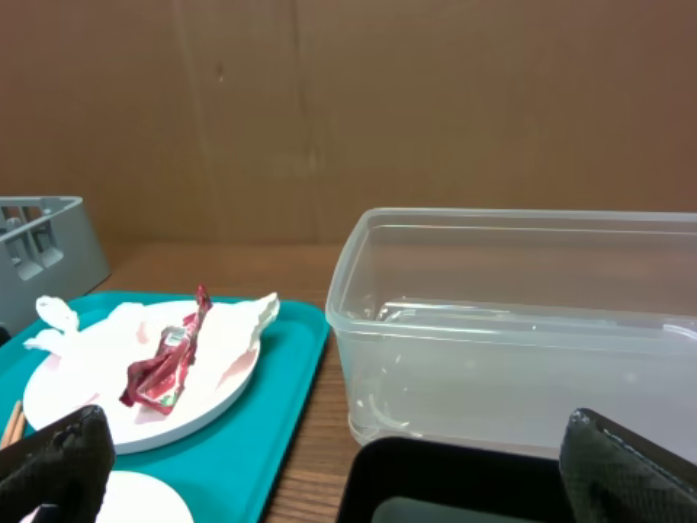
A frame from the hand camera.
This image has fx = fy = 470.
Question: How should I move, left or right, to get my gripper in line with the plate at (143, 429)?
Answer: left

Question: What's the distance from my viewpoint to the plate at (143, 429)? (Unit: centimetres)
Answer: 34.4 centimeters

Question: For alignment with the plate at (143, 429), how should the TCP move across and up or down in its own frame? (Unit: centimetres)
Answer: left 14.1 centimeters, down 18.4 centimeters

